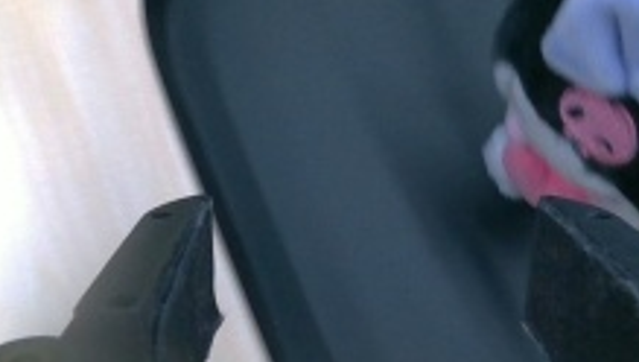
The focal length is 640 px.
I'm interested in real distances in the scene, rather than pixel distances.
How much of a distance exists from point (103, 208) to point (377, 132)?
120 millimetres

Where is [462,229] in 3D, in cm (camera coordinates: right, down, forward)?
(5.7, 1.9, 25.3)

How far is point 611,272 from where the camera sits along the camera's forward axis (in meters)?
0.076

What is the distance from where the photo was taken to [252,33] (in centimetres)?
27.7

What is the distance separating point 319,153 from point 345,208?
2.6 cm

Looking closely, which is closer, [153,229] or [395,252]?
[153,229]

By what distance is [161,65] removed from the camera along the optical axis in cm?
27.7

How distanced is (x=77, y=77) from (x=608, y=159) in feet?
0.715

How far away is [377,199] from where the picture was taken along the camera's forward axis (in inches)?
10.16

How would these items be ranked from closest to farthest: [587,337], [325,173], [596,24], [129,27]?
[587,337] → [596,24] → [325,173] → [129,27]

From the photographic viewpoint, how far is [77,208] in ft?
0.882

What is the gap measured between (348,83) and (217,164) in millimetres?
65

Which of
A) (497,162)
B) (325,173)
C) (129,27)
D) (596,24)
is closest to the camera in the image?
(596,24)

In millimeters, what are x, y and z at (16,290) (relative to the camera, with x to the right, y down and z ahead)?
(-128, 46, 264)

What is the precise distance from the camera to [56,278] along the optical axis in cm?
26.4

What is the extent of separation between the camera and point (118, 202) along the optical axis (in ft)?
0.879

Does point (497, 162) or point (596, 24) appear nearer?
point (596, 24)

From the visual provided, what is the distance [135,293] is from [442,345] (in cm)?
19.2

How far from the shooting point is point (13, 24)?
28.8cm

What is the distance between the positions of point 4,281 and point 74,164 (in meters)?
0.057

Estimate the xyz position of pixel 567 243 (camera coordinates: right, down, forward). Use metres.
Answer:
(0.034, 0.009, 0.087)

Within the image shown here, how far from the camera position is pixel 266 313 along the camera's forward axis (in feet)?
0.833

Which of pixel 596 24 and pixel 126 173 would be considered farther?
pixel 126 173
